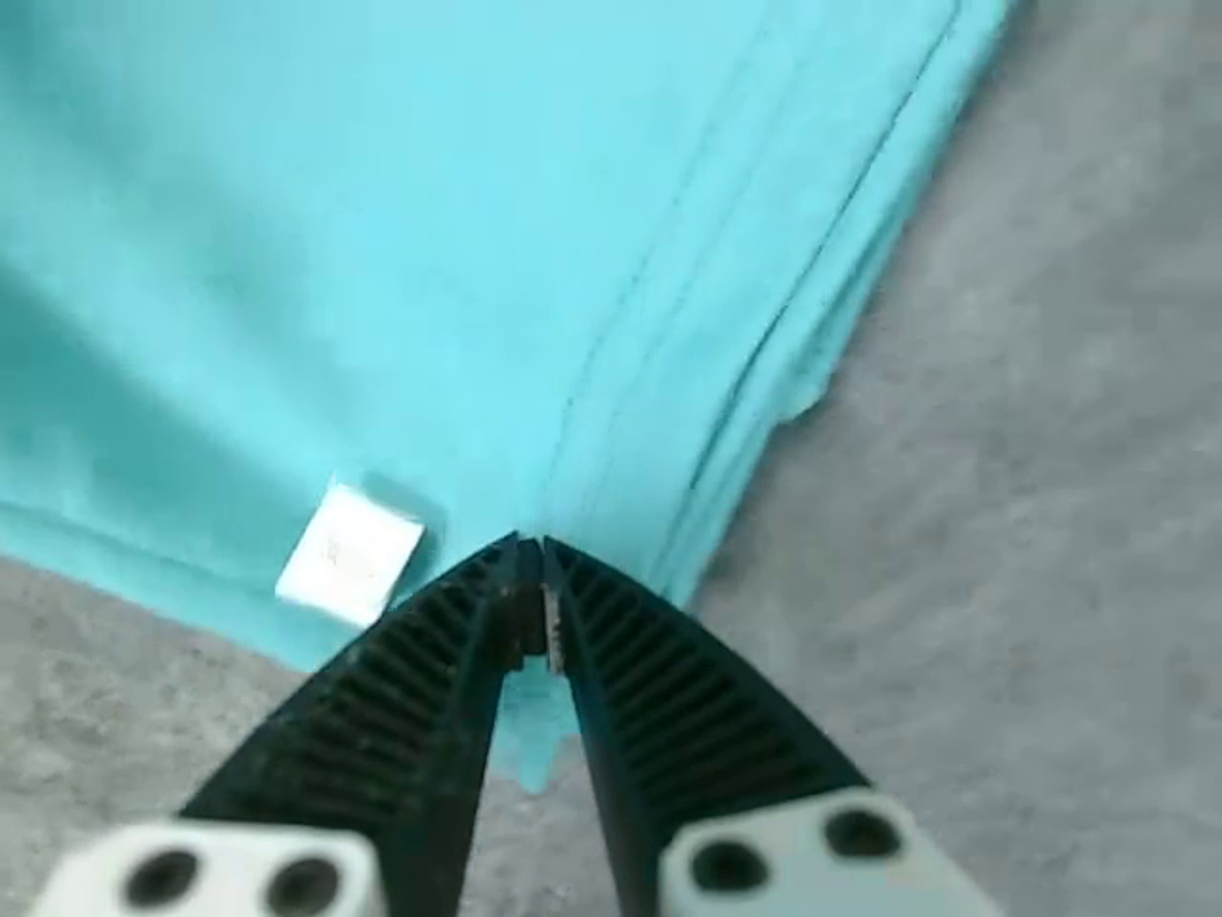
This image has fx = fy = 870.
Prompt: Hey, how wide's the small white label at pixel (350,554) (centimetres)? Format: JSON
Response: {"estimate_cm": 1.8}

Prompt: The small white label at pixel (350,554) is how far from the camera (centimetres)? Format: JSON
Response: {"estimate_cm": 14.7}

